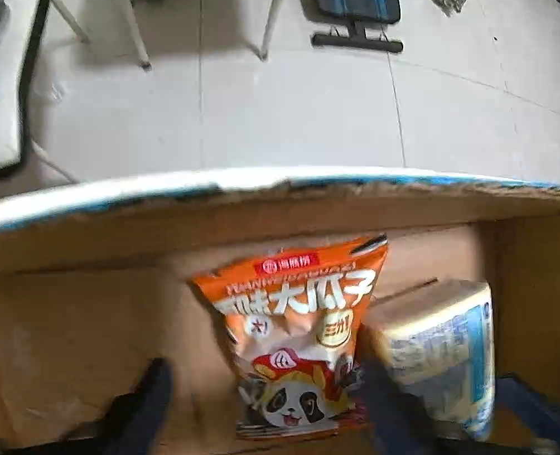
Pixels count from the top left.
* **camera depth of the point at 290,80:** 37 inches.
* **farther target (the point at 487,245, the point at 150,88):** The point at 150,88.
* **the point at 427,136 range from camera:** 40 inches.
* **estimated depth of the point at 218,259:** 6 inches.
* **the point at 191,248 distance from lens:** 6 inches.
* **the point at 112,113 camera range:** 33 inches.
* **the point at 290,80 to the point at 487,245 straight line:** 34 inches.
